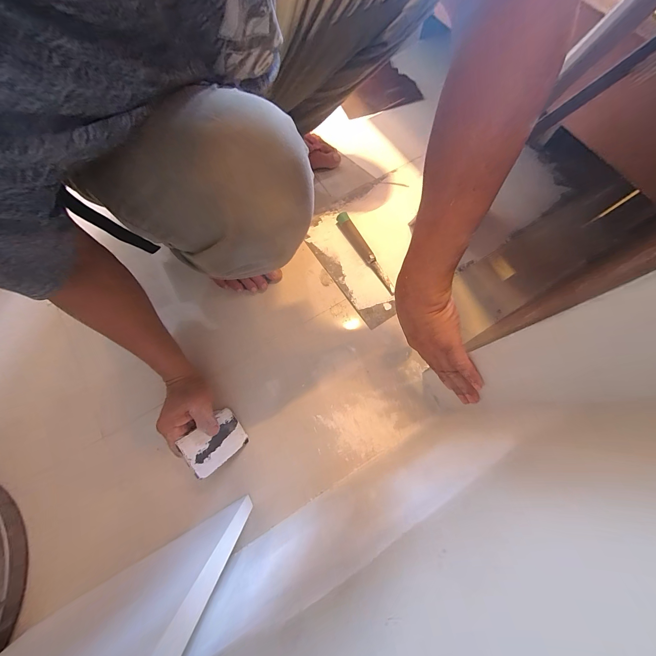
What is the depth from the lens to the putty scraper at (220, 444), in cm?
42.9
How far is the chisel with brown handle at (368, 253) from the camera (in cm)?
57.1
